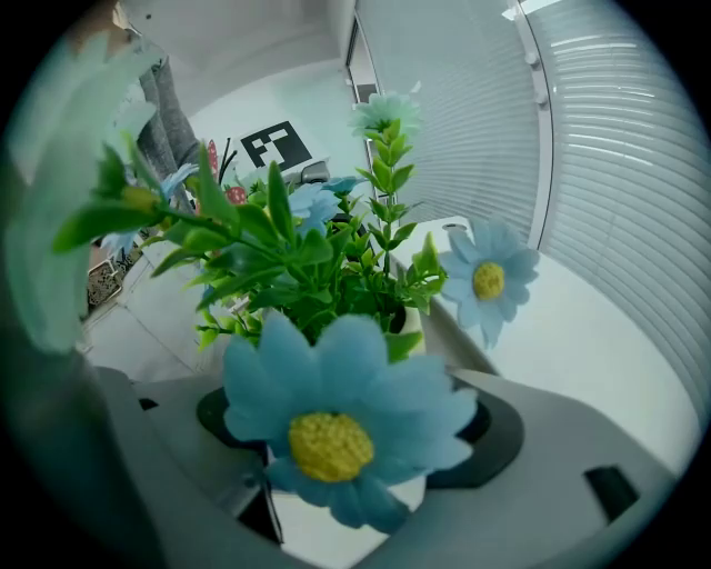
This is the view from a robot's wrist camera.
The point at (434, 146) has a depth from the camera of 597 millimeters.
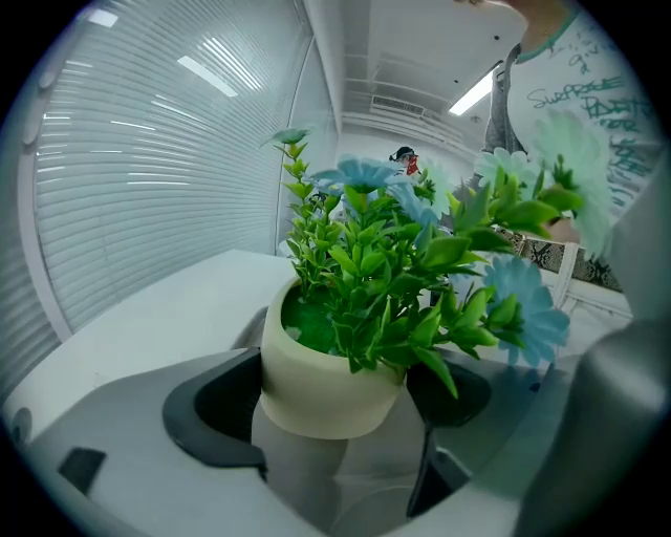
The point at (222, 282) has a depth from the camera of 325 millimeters.
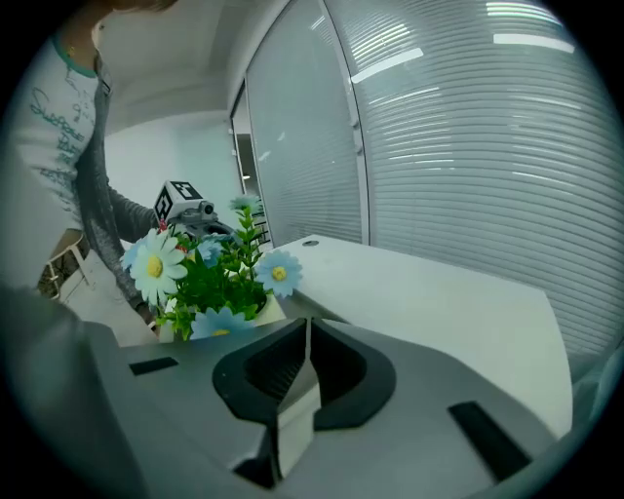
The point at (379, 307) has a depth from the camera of 223 millimeters.
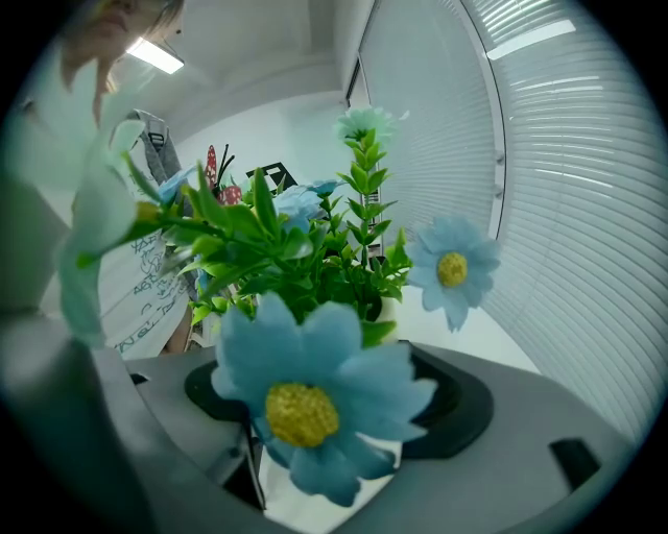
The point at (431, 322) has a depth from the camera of 374 millimeters.
